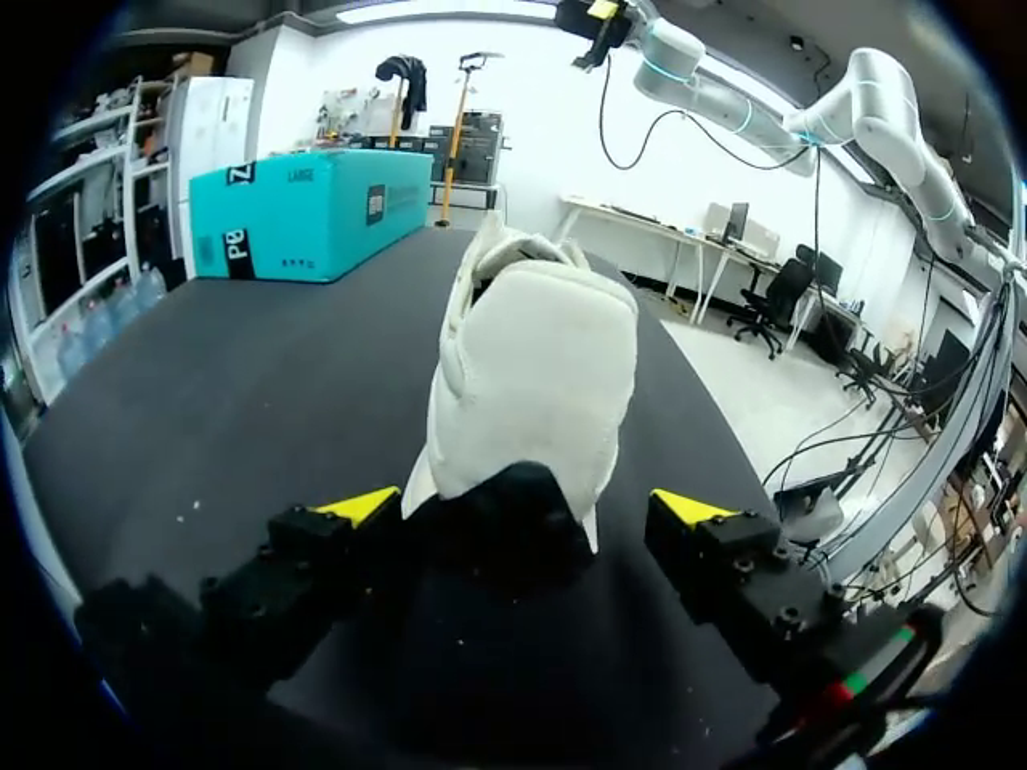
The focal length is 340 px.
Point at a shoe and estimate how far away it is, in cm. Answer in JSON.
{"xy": [533, 384], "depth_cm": 8.9}
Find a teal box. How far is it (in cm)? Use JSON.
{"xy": [286, 217], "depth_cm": 28.7}
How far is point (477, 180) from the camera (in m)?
2.349
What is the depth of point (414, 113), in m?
1.864
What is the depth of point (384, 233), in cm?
45.7
